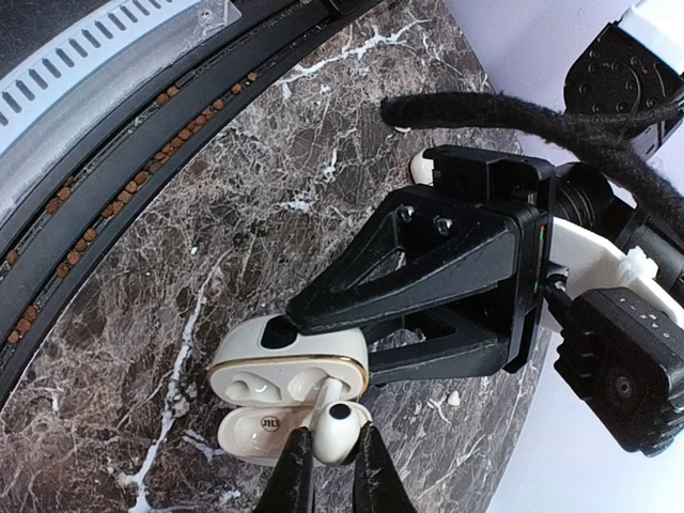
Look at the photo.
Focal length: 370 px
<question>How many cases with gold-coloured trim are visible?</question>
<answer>There is one case with gold-coloured trim.</answer>
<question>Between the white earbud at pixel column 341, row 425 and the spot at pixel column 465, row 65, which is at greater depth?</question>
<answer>Ranking the white earbud at pixel column 341, row 425 and the spot at pixel column 465, row 65 by depth, the farther comes out as the spot at pixel column 465, row 65.</answer>
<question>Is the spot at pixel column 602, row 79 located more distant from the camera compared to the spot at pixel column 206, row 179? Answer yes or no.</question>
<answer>no</answer>
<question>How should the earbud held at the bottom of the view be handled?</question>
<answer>Grip it gently, without squeezing hard</answer>
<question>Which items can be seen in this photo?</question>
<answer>Earbud, charging case, robotic grippers, brown pellets, marbled surface, fuzzy black strand</answer>
